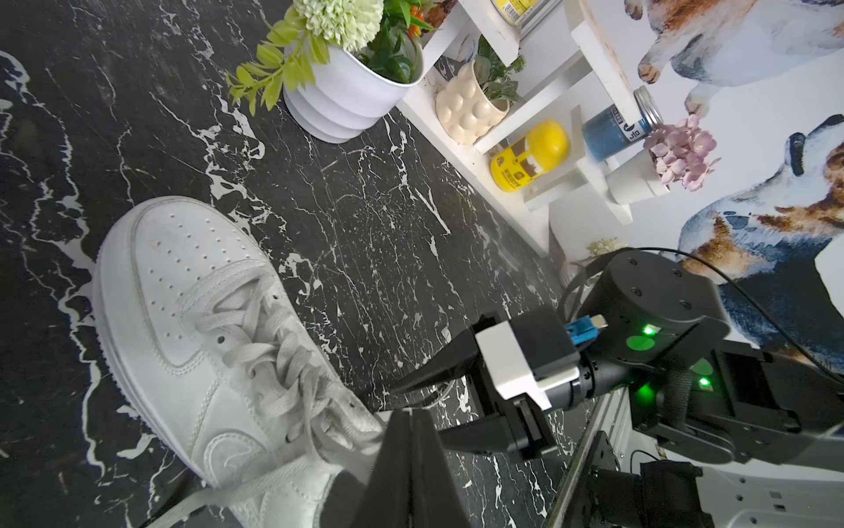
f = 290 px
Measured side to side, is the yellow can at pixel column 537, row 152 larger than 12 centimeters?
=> No
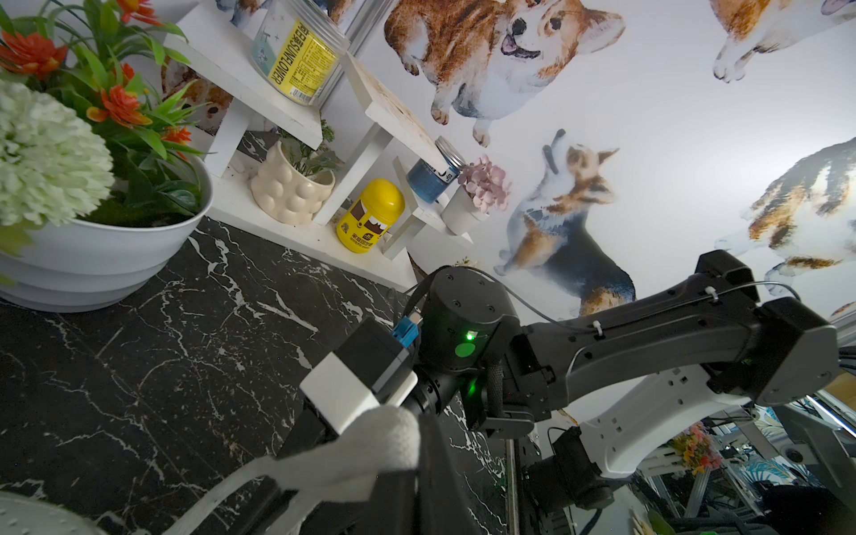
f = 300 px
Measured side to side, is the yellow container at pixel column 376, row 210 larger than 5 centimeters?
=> Yes
